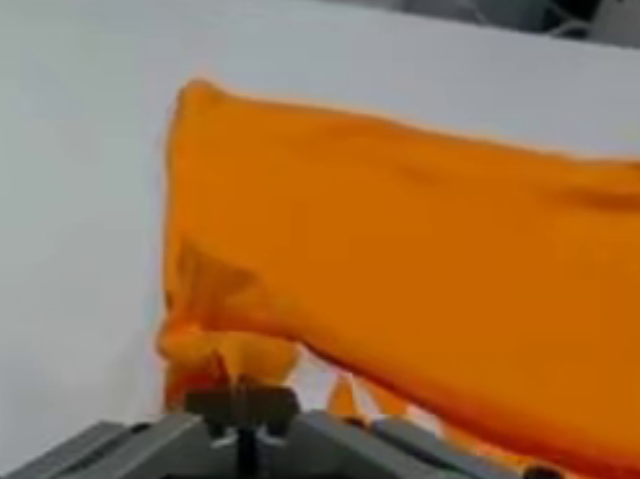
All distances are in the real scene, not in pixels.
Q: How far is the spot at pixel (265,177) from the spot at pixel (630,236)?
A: 7.9 inches
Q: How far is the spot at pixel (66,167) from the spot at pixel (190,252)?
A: 3.6 inches
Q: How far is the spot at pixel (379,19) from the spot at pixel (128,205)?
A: 14.3 inches
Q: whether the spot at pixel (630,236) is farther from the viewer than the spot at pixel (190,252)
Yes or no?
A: Yes
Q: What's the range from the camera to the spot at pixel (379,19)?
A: 27.3 inches
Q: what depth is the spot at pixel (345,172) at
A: 18.5 inches
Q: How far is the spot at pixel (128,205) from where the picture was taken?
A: 15.7 inches
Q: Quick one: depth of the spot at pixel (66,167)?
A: 16.2 inches
